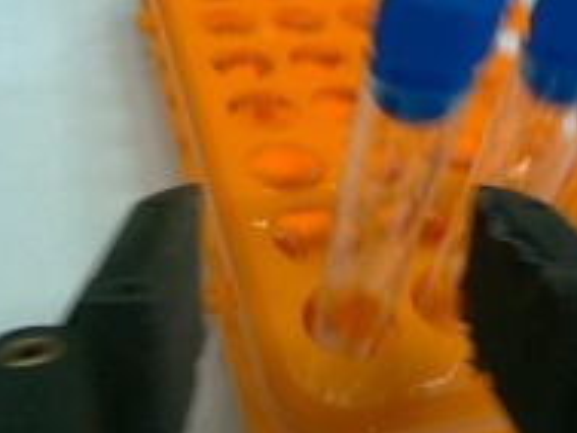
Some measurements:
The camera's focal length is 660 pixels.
camera to the surface at (441, 93) distance pls
Measure in m. Return JSON.
Answer:
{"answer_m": 0.09}
camera to the surface at (154, 187) distance pls
Measure in m. Return JSON.
Answer:
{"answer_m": 0.22}
camera to the surface at (386, 419) distance pls
Measure in m. Return JSON.
Answer:
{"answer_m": 0.12}
camera to the surface at (62, 248) distance pls
Measure in m. Return JSON.
Answer:
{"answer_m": 0.19}
camera to the surface at (566, 153) distance pls
Measure in m. Return JSON.
Answer:
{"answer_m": 0.09}
